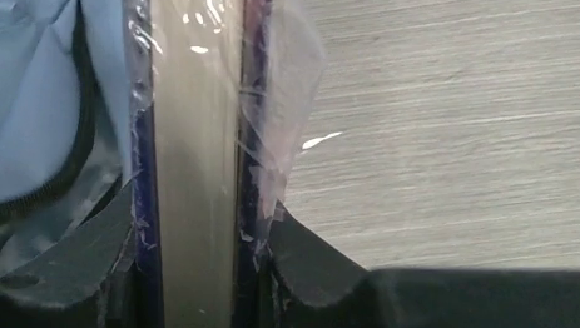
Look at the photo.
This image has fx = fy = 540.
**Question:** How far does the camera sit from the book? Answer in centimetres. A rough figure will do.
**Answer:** It's roughly 6 cm from the lens.

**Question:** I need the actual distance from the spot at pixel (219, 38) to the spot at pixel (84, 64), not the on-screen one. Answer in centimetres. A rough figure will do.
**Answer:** Just about 29 cm.

